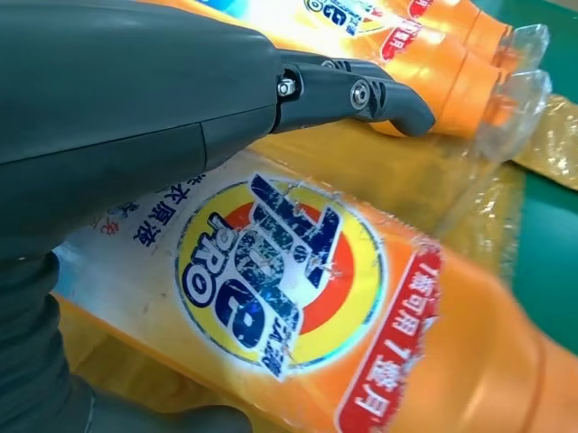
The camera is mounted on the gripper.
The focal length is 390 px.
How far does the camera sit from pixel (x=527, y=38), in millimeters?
302 millimeters
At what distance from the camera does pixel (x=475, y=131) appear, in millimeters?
275 millimeters
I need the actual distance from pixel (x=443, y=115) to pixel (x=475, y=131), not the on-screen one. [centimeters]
2.9 centimeters
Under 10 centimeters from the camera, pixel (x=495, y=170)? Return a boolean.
false
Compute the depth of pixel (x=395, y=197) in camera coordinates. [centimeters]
24.7 centimeters
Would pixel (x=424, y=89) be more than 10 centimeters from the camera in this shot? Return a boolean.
true
